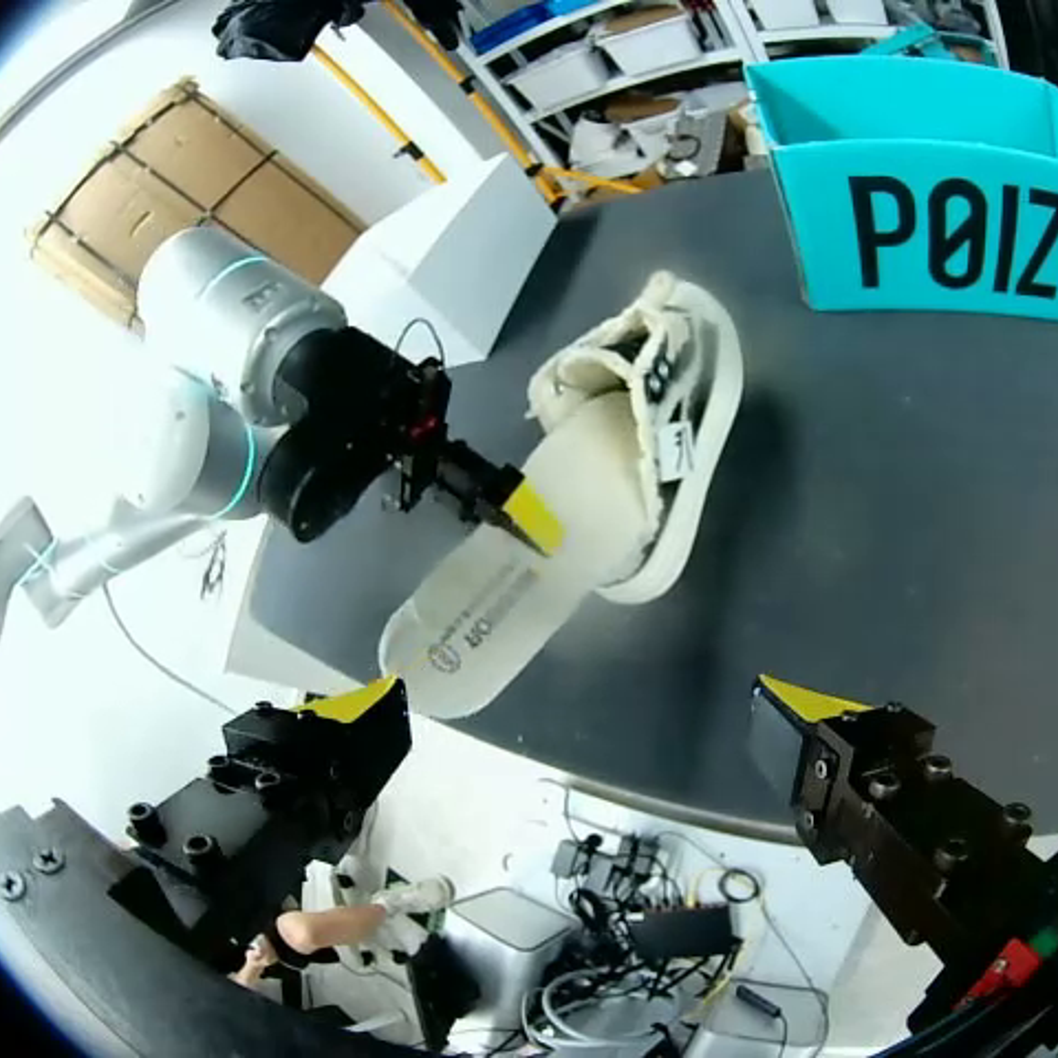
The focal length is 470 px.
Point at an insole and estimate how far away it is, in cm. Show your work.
Position in the image: (494, 600)
Edge pixels: (489, 526), (578, 602)
Span in the image = √((578 - 489)² + (602 - 526)²) = 117 px
Actual span ≈ 6.3 cm
Distance from the camera = focal length · actual span / span in the image = 470 · 6.3 / 117 = 25.3 cm
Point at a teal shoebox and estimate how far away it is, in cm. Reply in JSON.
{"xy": [895, 210], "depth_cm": 20.7}
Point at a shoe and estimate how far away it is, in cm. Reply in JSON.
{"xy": [671, 351], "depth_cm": 28.1}
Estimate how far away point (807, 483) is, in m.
0.282
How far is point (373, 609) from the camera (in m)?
0.442
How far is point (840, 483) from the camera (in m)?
0.270
